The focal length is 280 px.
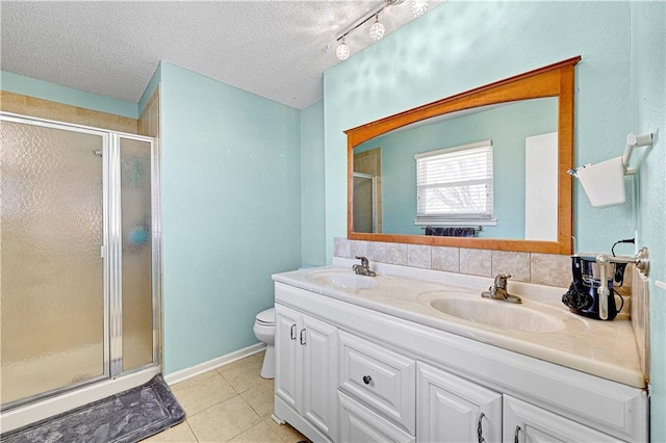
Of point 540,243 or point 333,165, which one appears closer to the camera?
point 540,243

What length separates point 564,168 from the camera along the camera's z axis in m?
1.14

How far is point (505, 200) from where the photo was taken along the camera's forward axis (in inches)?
52.3

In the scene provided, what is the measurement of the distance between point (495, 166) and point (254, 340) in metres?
2.39

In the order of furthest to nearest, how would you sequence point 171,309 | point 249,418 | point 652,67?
point 171,309
point 249,418
point 652,67

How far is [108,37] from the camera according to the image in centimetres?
179

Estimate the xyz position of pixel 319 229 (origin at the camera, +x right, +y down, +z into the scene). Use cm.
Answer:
(-13, 8, 278)

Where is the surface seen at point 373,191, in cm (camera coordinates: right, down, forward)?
(28, -20, 191)

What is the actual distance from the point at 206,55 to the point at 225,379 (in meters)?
2.41

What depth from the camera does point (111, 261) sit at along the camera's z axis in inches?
79.4

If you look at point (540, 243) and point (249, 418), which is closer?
point (540, 243)

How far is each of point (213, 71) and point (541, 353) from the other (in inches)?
102

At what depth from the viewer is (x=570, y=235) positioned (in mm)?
1129

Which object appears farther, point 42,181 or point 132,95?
point 132,95

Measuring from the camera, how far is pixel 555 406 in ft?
2.31

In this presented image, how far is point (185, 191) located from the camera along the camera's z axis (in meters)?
2.15

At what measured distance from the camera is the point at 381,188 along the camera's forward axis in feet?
6.15

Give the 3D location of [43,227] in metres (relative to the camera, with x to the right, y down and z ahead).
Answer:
(-1.89, 0.04, 1.81)

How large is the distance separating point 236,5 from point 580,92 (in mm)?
1728

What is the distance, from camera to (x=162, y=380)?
203 centimetres

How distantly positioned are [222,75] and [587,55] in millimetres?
2293

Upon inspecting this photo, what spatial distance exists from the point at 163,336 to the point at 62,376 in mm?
623

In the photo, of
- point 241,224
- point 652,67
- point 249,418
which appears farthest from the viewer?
point 241,224
